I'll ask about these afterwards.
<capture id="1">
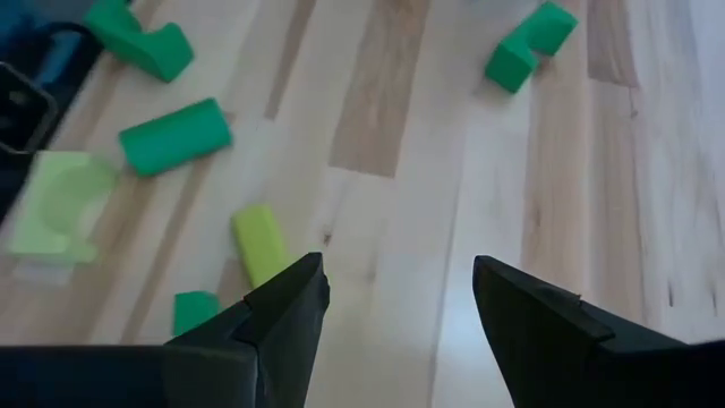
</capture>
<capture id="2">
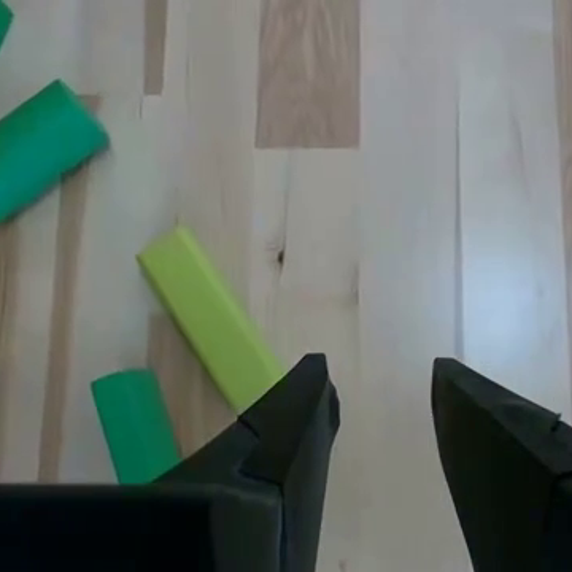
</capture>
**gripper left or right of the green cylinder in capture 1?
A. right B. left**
A. right

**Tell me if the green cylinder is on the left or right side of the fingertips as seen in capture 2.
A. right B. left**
B. left

